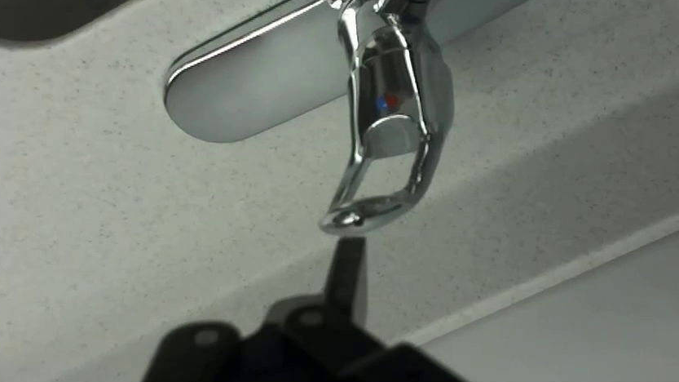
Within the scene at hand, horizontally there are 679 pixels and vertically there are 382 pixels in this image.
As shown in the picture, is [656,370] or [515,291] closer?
[656,370]

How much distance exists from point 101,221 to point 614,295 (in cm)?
31.3

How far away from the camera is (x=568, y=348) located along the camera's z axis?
1.022ft

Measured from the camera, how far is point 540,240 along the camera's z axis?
0.34 meters

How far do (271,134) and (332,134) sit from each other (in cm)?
3.7

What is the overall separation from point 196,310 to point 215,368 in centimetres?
36.6

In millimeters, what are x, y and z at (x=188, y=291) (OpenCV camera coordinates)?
(-107, 72, 445)

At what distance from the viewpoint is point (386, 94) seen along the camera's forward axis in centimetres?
24.4

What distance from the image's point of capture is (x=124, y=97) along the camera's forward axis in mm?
345

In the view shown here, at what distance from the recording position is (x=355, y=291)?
5.13 inches

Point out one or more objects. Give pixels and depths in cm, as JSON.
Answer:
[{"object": "shiny chrome faucet", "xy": [389, 73], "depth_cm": 25.2}]

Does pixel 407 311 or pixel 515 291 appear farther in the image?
pixel 407 311

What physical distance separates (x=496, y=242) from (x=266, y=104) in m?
0.16

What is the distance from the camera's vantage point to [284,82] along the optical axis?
33.5cm

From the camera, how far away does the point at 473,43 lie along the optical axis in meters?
0.34

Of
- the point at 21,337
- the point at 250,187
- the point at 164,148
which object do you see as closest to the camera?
the point at 164,148

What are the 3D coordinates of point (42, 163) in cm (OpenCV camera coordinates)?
(-16.9, -1.6, 36.7)

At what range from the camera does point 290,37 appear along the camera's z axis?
0.32 m
